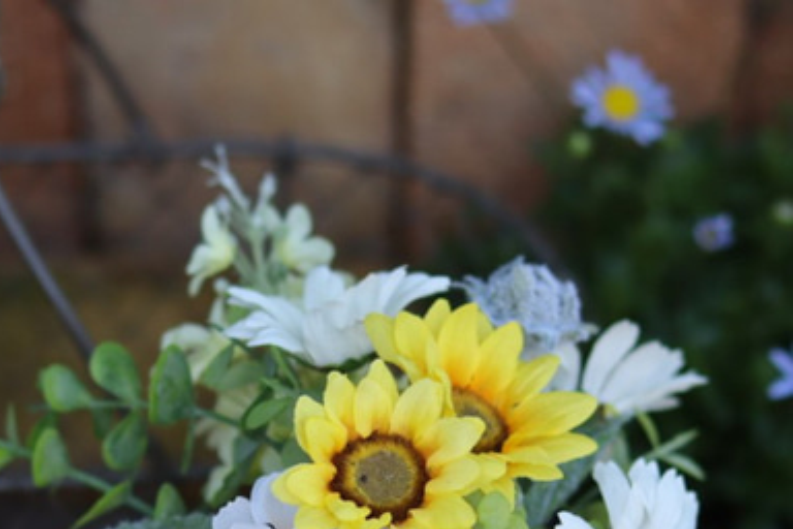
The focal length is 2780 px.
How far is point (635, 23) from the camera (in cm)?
111.4
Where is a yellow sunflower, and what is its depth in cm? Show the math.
Location: (490, 387)
Edge pixels: (372, 315), (577, 457)
Apparent span = √((577 - 372)² + (457 - 315)²) = 249 px
Real span ≈ 6.1 cm
Distance = focal length × real span / apparent span = 2780 × 6.1 / 249 = 68.1 cm
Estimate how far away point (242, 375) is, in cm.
73.7
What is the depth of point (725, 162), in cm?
108.4
